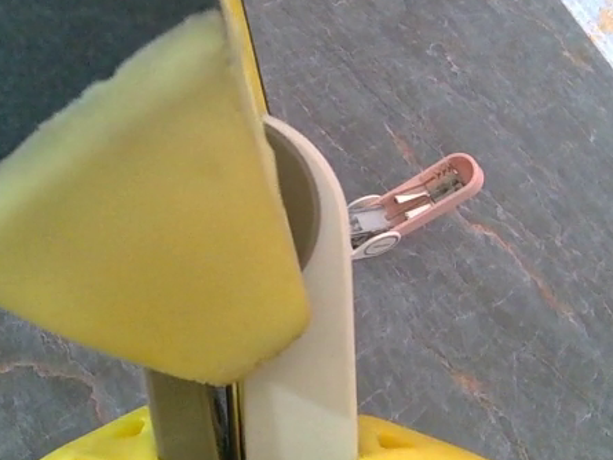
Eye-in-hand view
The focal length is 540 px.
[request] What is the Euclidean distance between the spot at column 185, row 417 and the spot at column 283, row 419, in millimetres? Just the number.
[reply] 13
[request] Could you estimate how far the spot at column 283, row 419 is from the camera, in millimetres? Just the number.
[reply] 73
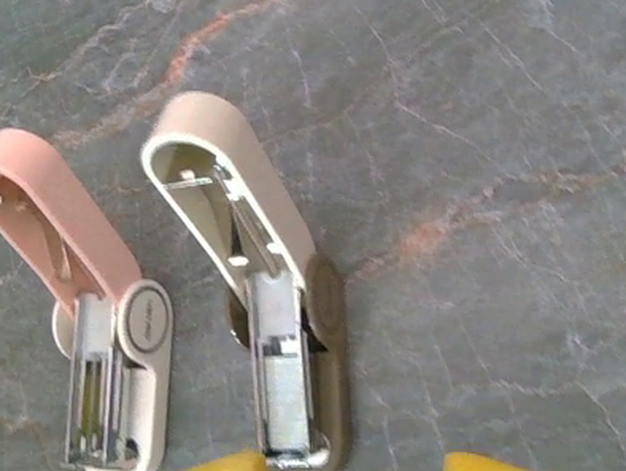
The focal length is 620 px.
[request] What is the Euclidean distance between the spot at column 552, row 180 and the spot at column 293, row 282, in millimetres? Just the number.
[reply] 79
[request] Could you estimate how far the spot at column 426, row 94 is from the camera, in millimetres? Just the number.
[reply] 193
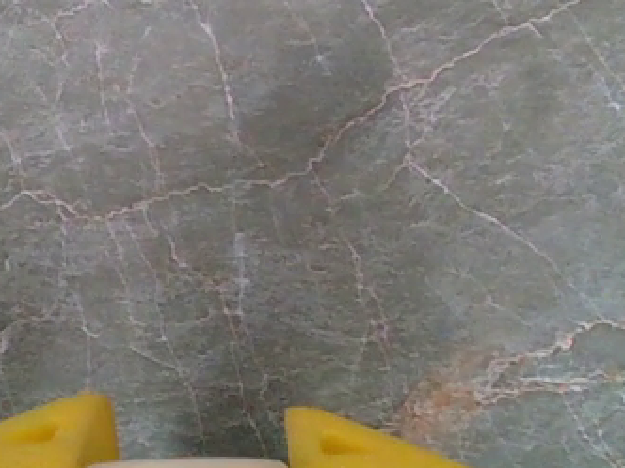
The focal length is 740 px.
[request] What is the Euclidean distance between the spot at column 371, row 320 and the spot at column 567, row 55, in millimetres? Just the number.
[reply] 56
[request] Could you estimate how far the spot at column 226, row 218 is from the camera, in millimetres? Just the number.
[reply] 132
